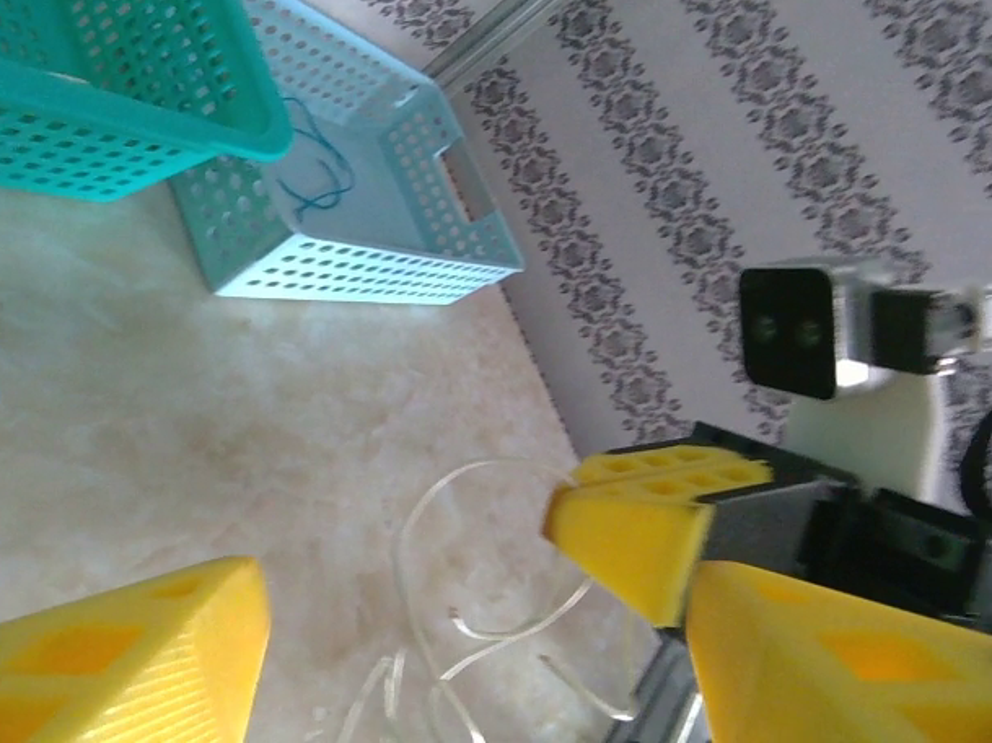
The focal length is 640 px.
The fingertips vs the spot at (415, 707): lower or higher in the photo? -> Higher
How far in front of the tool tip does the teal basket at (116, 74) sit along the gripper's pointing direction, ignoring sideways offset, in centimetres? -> 31.4 centimetres
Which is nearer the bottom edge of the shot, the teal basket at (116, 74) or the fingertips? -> The fingertips
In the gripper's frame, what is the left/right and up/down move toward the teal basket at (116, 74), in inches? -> Left: 7.9 inches, up: 2.3 inches
